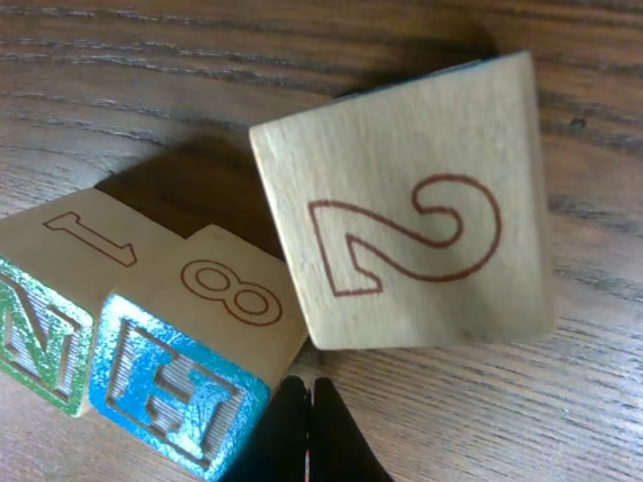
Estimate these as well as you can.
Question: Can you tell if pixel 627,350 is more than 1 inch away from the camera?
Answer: yep

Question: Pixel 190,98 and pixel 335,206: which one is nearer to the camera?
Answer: pixel 335,206

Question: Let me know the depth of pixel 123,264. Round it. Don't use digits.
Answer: three inches

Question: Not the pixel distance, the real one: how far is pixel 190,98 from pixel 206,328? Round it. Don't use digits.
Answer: two inches

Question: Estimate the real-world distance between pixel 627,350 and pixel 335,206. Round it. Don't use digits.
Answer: two inches

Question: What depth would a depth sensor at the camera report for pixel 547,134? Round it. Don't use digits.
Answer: three inches

